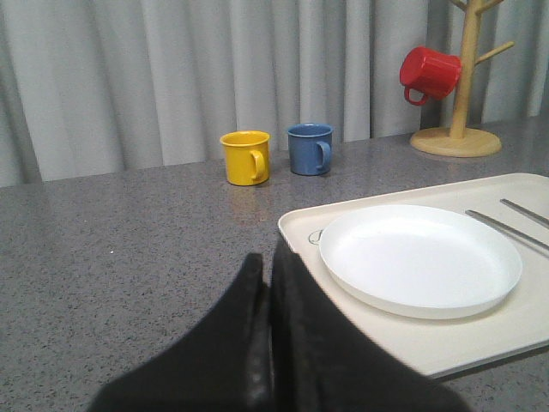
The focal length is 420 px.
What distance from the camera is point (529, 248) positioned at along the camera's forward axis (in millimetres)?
434

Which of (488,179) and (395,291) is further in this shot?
(488,179)

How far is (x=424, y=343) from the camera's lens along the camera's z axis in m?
0.320

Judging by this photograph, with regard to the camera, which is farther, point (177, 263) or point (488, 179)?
point (488, 179)

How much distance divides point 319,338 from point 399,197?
0.506 m

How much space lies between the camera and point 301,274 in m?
0.101

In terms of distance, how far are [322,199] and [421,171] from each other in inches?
7.38

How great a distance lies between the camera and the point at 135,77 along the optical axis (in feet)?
2.302

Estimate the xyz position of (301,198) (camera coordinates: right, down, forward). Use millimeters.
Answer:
(37, 16, 586)

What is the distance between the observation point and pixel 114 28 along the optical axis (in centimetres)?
67.1

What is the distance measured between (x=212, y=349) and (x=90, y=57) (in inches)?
27.26

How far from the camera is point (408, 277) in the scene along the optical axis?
1.296 feet

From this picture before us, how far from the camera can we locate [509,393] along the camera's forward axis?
0.276m

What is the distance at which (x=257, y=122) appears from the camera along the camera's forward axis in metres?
0.770

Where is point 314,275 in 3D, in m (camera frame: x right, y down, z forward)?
(0.038, 0.086, 0.407)

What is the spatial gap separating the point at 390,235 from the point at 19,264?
40.9 cm

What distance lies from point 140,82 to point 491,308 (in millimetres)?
604

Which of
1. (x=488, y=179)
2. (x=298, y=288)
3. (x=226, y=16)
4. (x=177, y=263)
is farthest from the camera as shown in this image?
(x=226, y=16)

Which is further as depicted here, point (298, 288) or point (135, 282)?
point (135, 282)

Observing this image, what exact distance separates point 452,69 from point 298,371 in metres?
0.701

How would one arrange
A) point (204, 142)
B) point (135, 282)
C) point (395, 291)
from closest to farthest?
1. point (395, 291)
2. point (135, 282)
3. point (204, 142)

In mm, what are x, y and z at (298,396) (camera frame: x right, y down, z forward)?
(4, 33, 67)

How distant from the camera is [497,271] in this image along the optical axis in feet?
1.264
